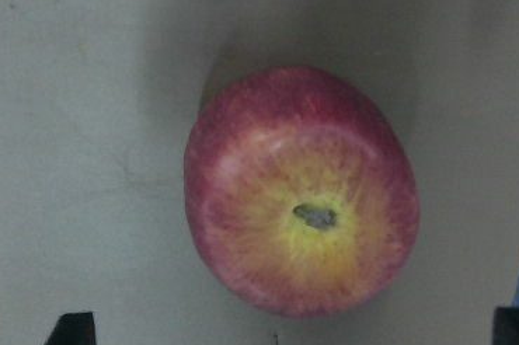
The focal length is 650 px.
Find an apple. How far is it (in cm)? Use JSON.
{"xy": [302, 208], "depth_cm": 18.6}
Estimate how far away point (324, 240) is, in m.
0.190
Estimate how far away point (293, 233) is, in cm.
18.8
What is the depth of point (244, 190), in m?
0.183
